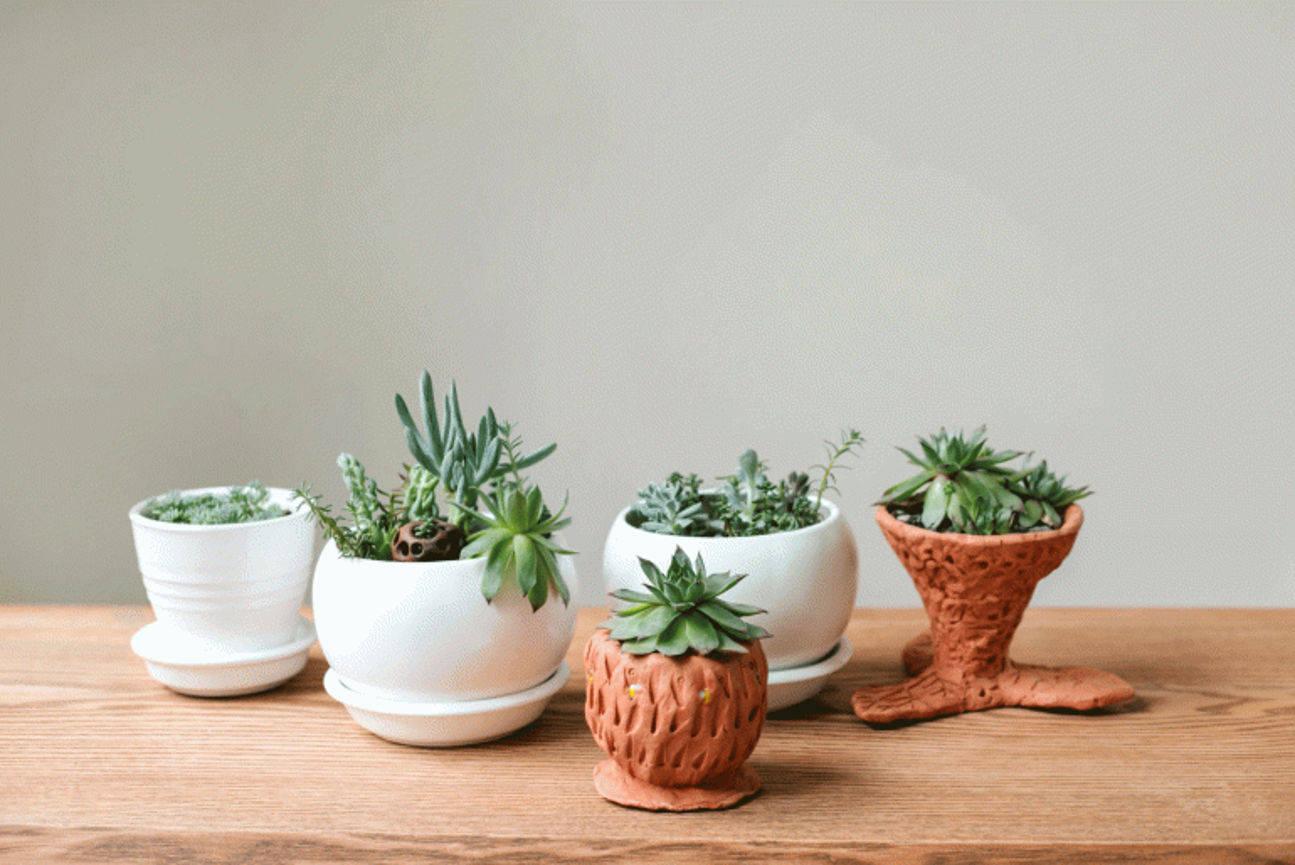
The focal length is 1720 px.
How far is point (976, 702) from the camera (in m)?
0.974
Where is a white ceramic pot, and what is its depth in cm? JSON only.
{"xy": [434, 628], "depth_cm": 89.8}
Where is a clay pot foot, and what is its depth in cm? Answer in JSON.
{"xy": [983, 692], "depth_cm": 97.6}
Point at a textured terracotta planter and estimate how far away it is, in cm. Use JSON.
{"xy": [979, 626], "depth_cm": 96.8}
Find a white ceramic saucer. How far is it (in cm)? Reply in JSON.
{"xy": [446, 714], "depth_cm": 91.2}
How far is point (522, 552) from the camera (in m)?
0.904
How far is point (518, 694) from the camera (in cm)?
93.0
